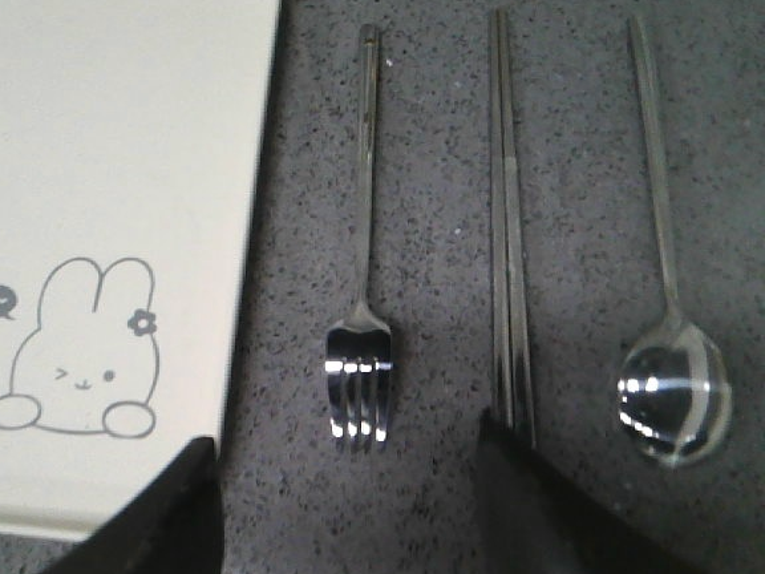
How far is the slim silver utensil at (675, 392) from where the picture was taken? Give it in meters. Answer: 0.229 meters
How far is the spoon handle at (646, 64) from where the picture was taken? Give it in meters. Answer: 0.273 meters
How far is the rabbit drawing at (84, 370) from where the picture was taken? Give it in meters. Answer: 0.258 meters
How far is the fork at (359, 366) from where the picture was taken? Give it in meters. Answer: 0.234 meters
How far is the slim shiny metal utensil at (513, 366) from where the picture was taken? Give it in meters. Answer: 0.238 meters
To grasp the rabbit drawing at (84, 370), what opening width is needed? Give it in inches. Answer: 2.2 inches
